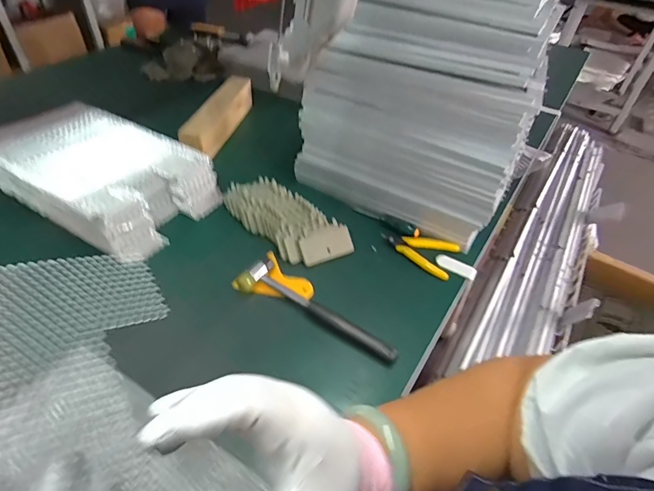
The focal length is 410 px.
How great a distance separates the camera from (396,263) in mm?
647

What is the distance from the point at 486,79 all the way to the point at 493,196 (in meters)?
0.160

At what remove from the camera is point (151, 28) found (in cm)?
170.5

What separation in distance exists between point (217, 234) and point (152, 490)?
1.533ft

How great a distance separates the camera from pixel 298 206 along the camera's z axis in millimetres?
668

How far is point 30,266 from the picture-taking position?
0.253 meters

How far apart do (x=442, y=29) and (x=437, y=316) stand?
39.5 centimetres

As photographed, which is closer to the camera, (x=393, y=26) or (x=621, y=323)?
(x=393, y=26)

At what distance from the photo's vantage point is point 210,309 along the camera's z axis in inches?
22.52

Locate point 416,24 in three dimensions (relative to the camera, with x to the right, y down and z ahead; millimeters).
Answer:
(121, -296, 549)

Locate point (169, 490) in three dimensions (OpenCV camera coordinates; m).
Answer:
(-0.088, 0.137, 0.230)

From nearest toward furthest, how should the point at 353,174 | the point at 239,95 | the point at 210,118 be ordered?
the point at 353,174, the point at 210,118, the point at 239,95

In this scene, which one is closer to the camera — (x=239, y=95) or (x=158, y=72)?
(x=239, y=95)

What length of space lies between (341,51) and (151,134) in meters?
0.365

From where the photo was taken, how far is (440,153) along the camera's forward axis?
1.950 ft

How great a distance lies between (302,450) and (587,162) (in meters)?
1.308

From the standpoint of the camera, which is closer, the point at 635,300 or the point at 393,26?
the point at 393,26

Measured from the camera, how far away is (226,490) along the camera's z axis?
0.810 ft

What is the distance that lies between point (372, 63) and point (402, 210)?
0.234 meters

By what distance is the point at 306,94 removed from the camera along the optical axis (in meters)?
0.660

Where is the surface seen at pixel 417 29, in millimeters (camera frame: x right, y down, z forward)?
(122, -291, 550)

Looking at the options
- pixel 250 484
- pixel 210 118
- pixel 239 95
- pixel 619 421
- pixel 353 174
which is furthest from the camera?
pixel 239 95

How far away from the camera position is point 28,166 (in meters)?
0.619
